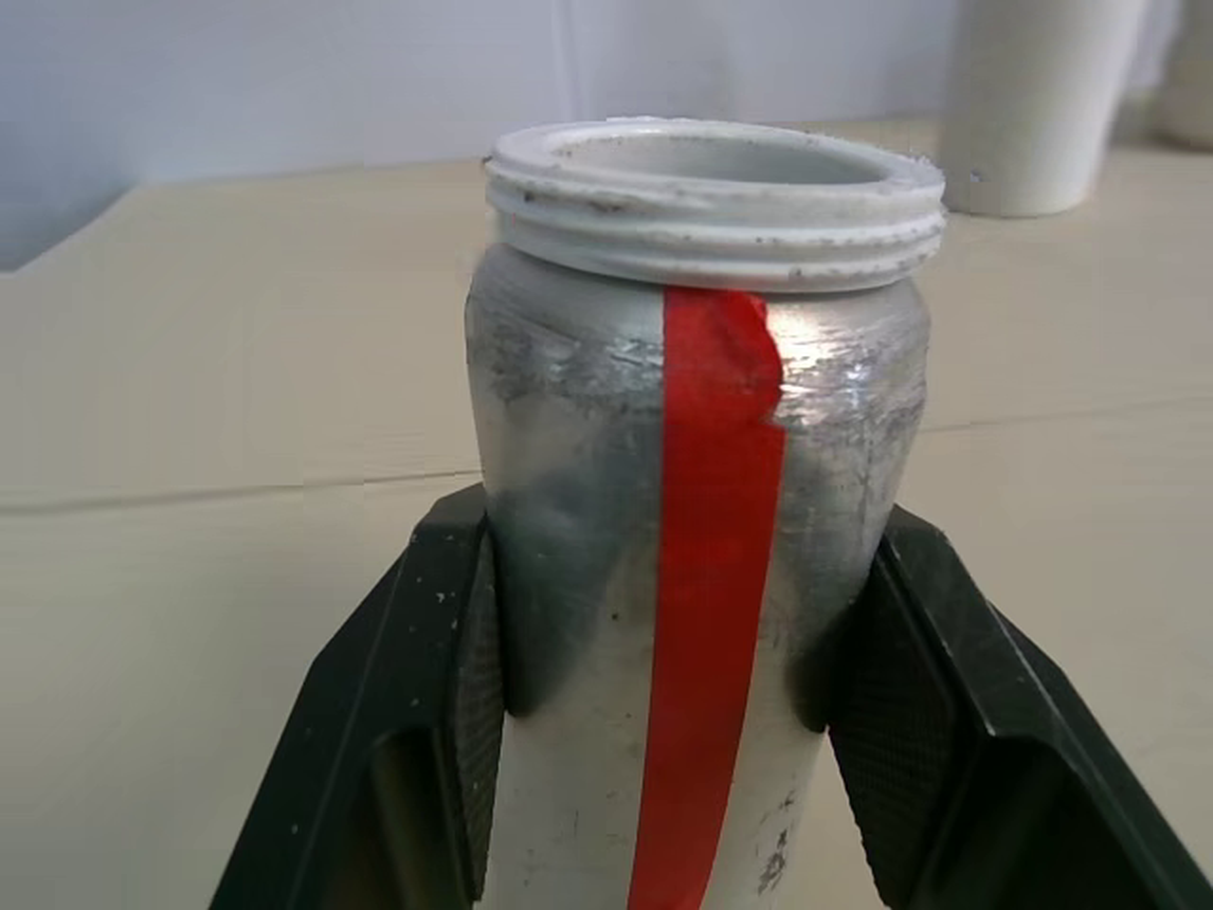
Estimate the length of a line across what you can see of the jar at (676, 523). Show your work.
Real size ≈ 3.6 cm
Edges: (488, 502), (874, 546)
Apparent size = √((874 − 488)² + (546 − 502)²) = 388 px
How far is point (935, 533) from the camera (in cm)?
7.4
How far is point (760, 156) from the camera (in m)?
0.08
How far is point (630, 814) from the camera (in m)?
0.08
